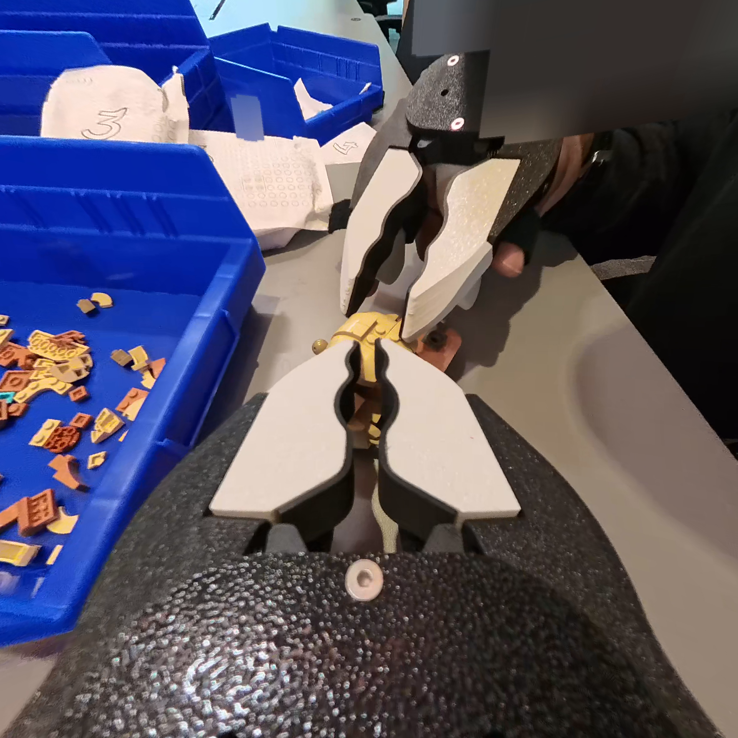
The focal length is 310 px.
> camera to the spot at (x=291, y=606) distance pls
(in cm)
roughly 4.6 cm
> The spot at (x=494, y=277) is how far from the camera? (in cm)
roughly 25.9 cm
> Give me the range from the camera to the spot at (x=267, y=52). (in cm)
roughly 63.5 cm
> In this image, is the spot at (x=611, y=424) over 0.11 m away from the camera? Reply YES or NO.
YES
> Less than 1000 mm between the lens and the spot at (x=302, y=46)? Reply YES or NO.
YES
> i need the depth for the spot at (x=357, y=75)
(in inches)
roughly 22.6 in
